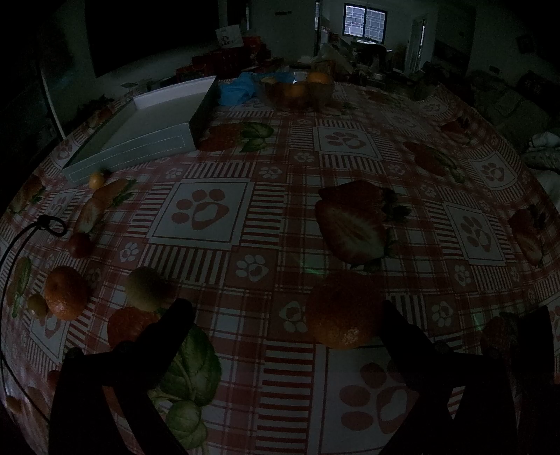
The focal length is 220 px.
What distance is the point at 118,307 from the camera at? 10.1cm.
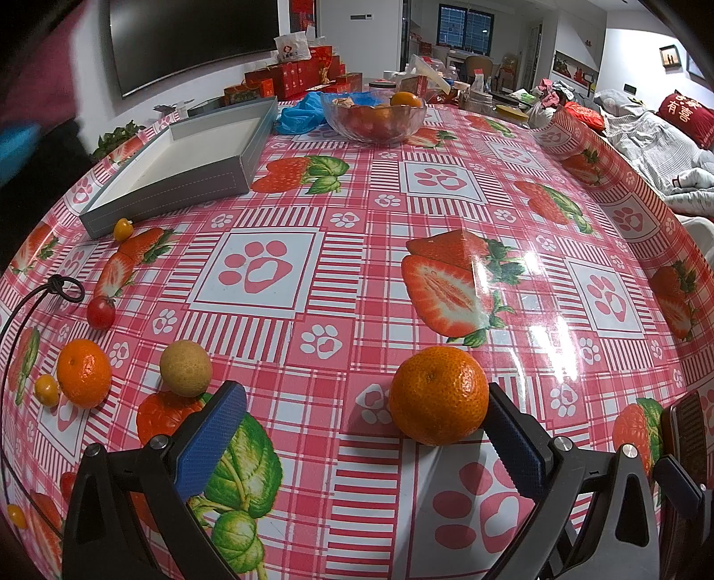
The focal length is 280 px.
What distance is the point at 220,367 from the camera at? 11.1cm.
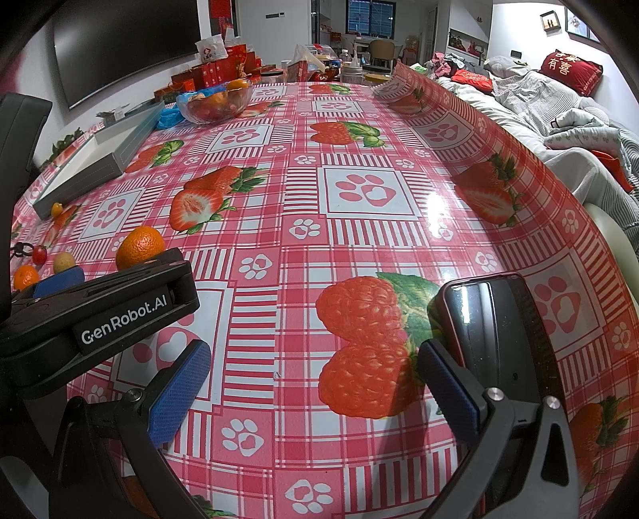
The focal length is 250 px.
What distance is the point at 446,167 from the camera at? 21.0cm.
